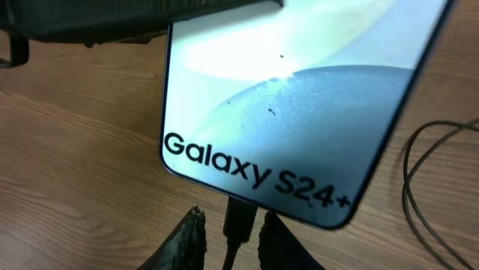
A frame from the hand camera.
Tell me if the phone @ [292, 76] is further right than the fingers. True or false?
true
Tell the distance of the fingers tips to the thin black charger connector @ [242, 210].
0.5 cm.
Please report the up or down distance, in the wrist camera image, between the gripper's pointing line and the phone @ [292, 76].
Moving 5.8 cm up aligns it.
